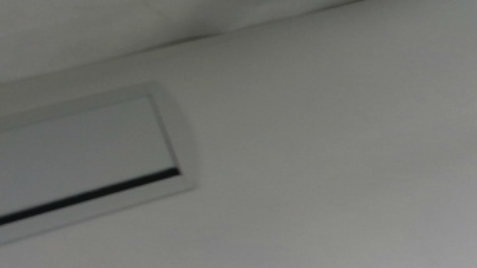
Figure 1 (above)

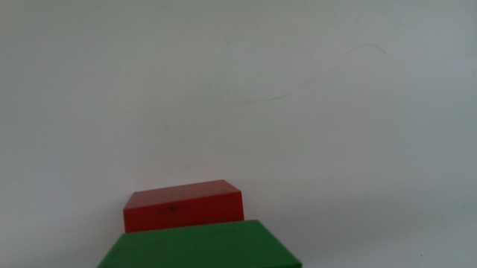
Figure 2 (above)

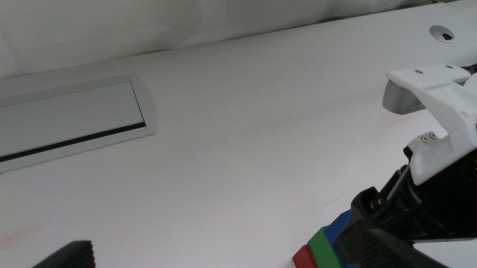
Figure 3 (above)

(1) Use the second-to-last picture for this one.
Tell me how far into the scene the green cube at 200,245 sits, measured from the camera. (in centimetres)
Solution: about 13.7 cm
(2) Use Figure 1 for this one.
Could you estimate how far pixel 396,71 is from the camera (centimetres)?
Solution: about 54.0 cm
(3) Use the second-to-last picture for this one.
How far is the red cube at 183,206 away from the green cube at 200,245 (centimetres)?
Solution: about 3.1 cm
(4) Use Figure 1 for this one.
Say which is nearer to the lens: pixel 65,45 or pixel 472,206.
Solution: pixel 472,206
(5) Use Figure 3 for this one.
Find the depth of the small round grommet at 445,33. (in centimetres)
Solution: about 64.1 cm
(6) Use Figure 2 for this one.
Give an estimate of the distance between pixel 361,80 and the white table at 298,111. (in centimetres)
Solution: about 4.1 cm
